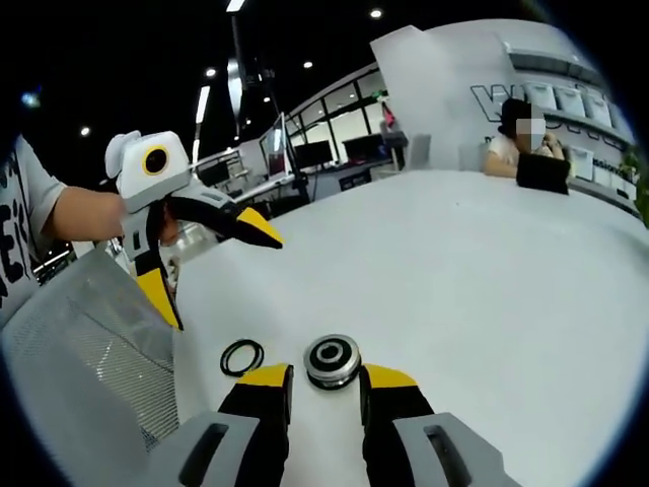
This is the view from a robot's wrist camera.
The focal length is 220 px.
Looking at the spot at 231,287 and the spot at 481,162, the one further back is the spot at 481,162.
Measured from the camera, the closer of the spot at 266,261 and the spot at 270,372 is the spot at 270,372.
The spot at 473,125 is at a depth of 152.0 centimeters.
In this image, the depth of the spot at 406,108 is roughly 186.9 centimeters.
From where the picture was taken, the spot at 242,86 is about 41.5 centimeters away.
